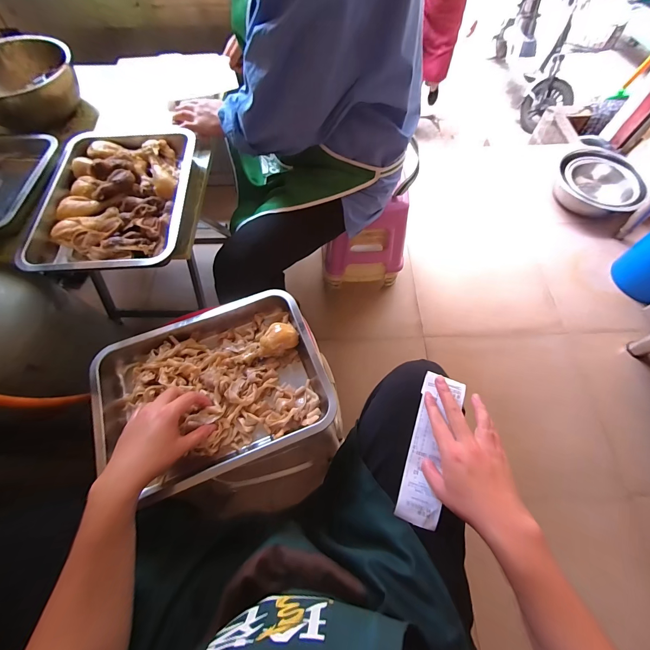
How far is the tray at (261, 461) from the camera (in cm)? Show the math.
Edge pixels: (91, 402), (340, 402)
Physical span ~ 41.8 cm
Span in the image = 340 - 91 = 249 px
Focal length ~ 310 px
Depth = focal length * physical span / span in the image = 310 * 41.8 / 249 = 52.0 cm
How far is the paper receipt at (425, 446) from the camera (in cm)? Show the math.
Edge pixels: (447, 377), (414, 526)
Physical span ~ 21.5 cm
Span in the image = sqrt((447 - 414)**2 + (526 - 377)**2) = 153 px
Depth = focal length * physical span / span in the image = 310 * 21.5 / 153 = 43.6 cm
